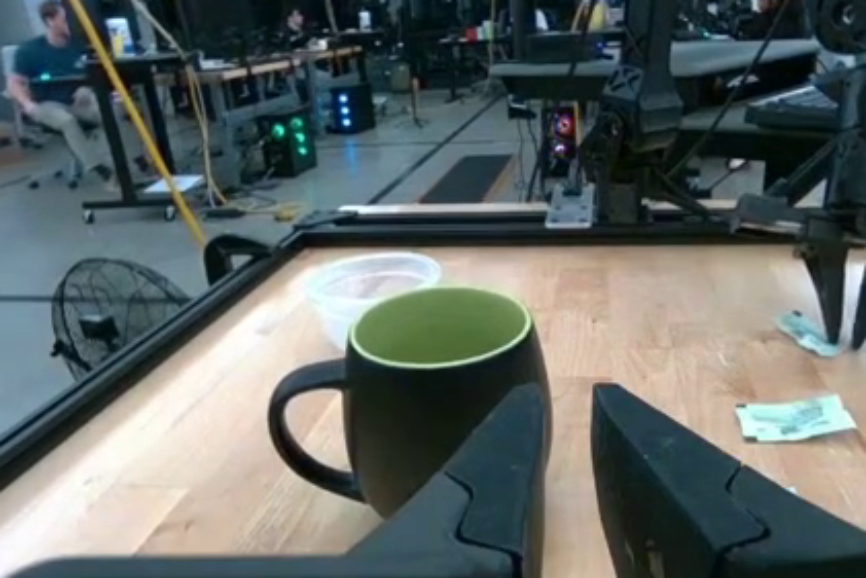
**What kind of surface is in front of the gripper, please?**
It is a light wooden tabletop with a black edge.

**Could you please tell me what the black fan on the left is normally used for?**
It is normally used to move air and keep people or a space cool.

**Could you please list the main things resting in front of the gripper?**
There is a black mug with a green inside, a clear plastic container and small pale green packets.

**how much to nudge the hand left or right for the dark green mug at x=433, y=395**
left 3.8 centimetres

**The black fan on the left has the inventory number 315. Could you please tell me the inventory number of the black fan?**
The inventory number of the black fan is 315.

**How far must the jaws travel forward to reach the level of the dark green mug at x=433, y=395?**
14.5 centimetres

